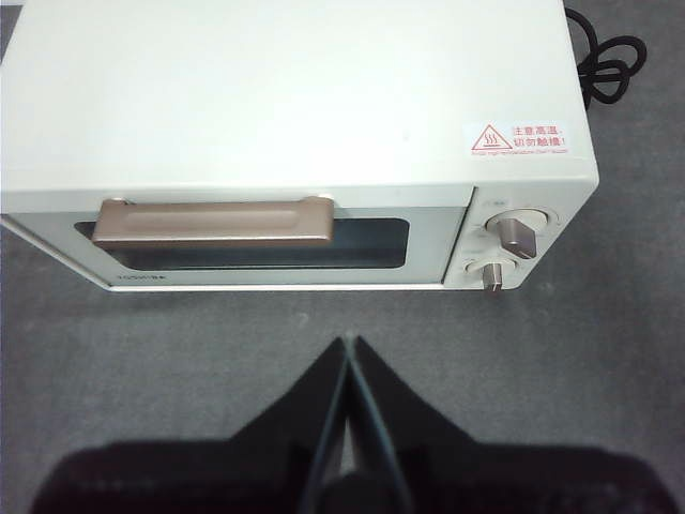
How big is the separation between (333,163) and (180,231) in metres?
0.093

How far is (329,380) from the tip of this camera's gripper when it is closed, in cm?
3.3

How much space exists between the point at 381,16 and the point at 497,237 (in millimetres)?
155

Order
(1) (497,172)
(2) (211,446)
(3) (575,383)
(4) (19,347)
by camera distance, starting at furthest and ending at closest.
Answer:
(4) (19,347) > (3) (575,383) > (1) (497,172) > (2) (211,446)

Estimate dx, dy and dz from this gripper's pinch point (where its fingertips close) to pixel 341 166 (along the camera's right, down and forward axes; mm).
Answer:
(-5, -74, 126)

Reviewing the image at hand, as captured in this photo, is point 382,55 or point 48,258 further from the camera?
point 48,258

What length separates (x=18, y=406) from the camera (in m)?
0.420

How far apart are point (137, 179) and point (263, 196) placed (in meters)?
0.068

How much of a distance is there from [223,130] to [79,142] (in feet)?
0.266

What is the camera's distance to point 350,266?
37.9 centimetres

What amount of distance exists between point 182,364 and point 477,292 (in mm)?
274

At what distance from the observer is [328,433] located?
0.294 feet

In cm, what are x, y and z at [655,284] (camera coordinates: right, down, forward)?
(27.7, 2.6, 44.2)

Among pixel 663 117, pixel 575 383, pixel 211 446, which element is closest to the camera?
pixel 211 446

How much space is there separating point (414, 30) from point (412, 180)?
10.0cm

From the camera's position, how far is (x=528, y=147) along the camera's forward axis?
0.852 ft

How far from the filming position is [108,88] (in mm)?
284

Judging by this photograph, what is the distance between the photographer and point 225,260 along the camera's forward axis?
371 millimetres

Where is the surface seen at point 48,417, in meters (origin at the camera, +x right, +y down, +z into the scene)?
(-0.259, 0.139, 0.415)

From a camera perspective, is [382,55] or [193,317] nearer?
[382,55]

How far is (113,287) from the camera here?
42.3cm

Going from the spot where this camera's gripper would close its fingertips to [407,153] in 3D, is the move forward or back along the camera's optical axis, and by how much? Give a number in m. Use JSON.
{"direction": "forward", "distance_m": 0.127}

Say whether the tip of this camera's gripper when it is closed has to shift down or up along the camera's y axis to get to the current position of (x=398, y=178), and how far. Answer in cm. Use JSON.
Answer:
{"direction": "up", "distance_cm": 6.7}

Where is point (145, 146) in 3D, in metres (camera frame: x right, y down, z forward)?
(-0.114, -0.061, 0.269)

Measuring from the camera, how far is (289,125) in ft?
0.882

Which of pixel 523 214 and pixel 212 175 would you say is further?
pixel 523 214

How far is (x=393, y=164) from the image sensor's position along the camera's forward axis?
0.259m
